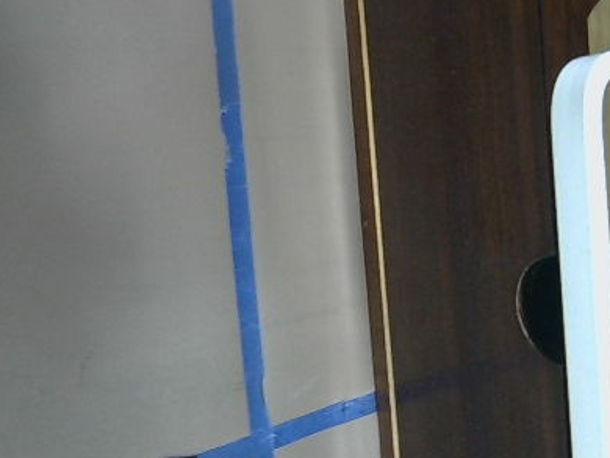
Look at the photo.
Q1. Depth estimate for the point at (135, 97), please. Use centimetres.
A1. About 29.3 cm.

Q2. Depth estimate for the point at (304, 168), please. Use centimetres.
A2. About 33.5 cm.

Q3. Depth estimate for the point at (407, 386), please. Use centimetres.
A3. About 33.7 cm.

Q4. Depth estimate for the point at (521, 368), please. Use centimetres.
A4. About 27.4 cm.

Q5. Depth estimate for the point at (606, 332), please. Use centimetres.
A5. About 20.0 cm.

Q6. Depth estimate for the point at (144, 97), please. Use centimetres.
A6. About 29.5 cm.

